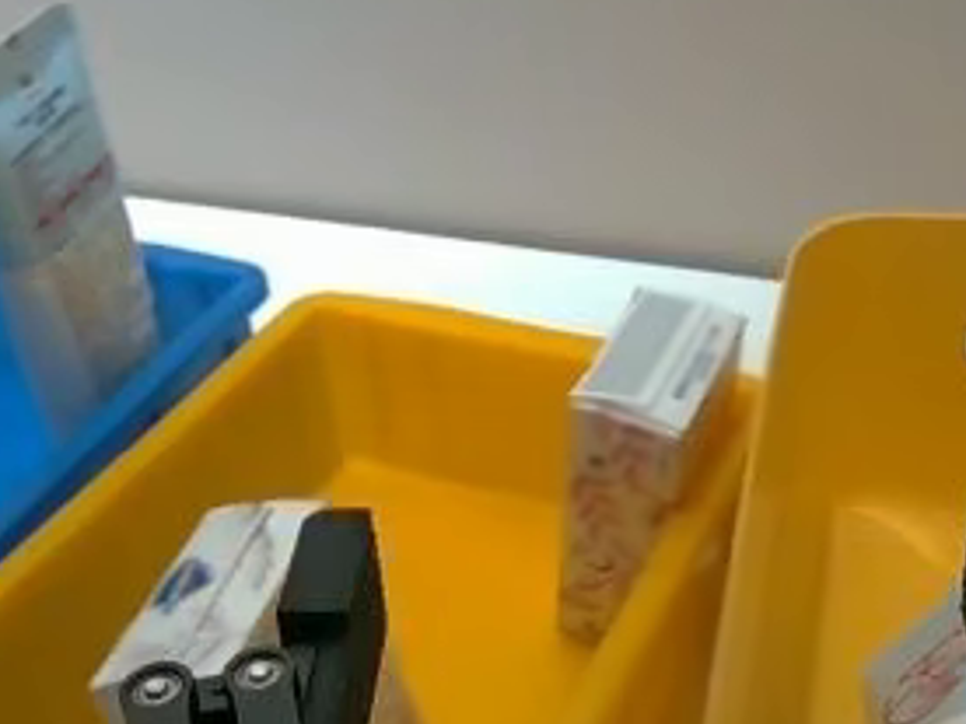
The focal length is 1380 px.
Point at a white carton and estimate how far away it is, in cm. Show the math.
Position in the image: (656, 386)
Edge pixels: (560, 584), (694, 303)
Apparent span = sqrt((694 - 560)**2 + (584 - 303)**2) = 311 px
Actual span ~ 9.5 cm
Depth = focal length * actual span / apparent span = 1380 * 9.5 / 311 = 42.2 cm
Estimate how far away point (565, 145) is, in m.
0.641
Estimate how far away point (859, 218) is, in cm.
43.3
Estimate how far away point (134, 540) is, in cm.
41.8
